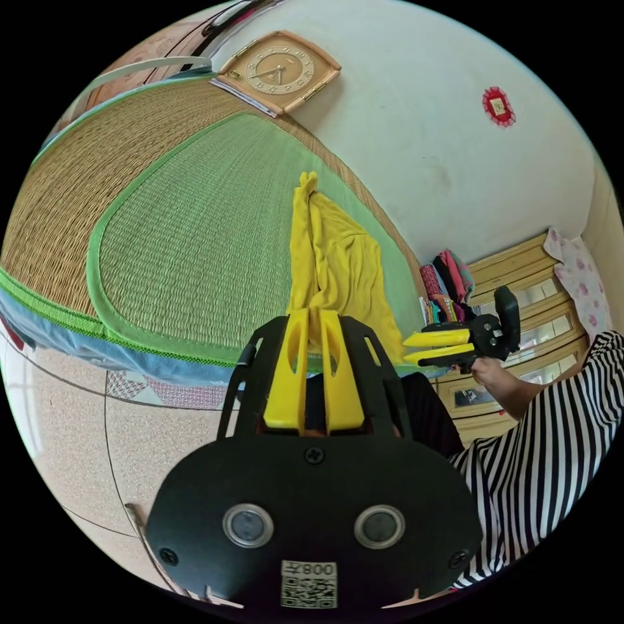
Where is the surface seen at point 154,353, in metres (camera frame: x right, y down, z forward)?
(-0.133, 0.030, 0.115)

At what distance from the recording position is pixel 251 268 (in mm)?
211

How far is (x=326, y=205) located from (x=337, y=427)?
1.500 ft

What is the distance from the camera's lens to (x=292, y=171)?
372 mm

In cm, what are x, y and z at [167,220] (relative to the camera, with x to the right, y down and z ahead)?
(-16.0, -10.4, 14.3)

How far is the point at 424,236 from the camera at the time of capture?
4.033 ft

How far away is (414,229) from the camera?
1.175 metres

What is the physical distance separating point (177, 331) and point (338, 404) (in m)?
0.145

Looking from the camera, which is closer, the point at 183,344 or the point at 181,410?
the point at 183,344

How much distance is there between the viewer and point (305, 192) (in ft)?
1.093

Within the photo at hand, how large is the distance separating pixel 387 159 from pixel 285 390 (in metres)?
1.136

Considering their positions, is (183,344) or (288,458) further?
(183,344)

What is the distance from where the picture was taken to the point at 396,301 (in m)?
0.604

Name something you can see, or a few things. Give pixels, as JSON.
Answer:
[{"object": "black-and-white striped sleeve", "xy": [539, 468]}, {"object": "square gold-framed wall clock", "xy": [279, 71]}]

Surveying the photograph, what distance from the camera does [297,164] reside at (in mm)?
405

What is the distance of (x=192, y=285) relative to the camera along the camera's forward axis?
15.1 centimetres

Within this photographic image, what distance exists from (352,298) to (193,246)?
0.932ft

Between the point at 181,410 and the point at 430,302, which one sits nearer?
the point at 181,410
